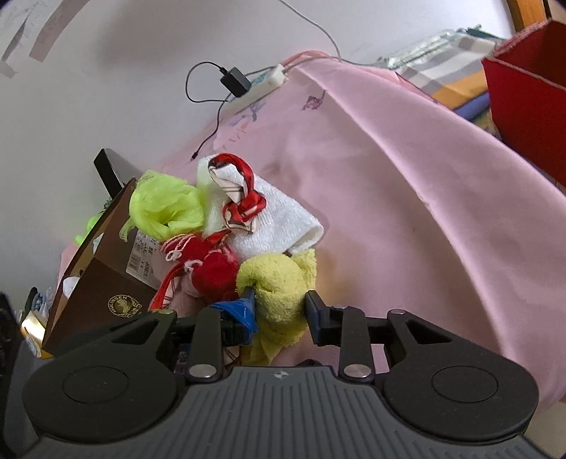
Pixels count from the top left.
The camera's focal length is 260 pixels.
[request] Distance of the red patterned scarf at pixel (x=243, y=201) from the lens?
[A] 8.4 in [B] 3.9 in [C] 18.0 in
[reply] [A]
[request] How far is the yellow-green towel at pixel (x=279, y=293) from where the picture was taken?
[A] 2.4 in [B] 5.2 in
[reply] [B]
[request] In this picture, how far from the camera is the surface at (x=145, y=248)?
[A] 5.8 in [B] 11.9 in
[reply] [B]
[request] Tell me the distance from the viewpoint to the white towel at pixel (x=279, y=218).
[A] 5.7 in [B] 3.8 in [C] 8.4 in [D] 2.5 in
[reply] [C]
[request] Not the pixel distance, the real one: how far is the red patterned scarf at pixel (x=243, y=201) from the surface at (x=224, y=276)?
[A] 4.2 in [B] 2.7 in [C] 6.5 in
[reply] [B]
[request] Can you measure the yellow-green towel at pixel (x=279, y=293) to the white power strip at pixel (x=261, y=84)?
[A] 40.8 in [B] 80.1 in [C] 157.4 in [D] 20.8 in
[reply] [D]
[request] Depth of the white power strip at pixel (x=261, y=84) from the viewer?
[A] 11.6 in [B] 20.5 in [C] 6.6 in [D] 36.2 in
[reply] [B]
[request] Note to self: check how much farther the brown cardboard box at pixel (x=102, y=268) is from the camera than the pink bedsheet at pixel (x=389, y=197).
[A] 3.4 in [B] 6.2 in [C] 1.8 in
[reply] [C]
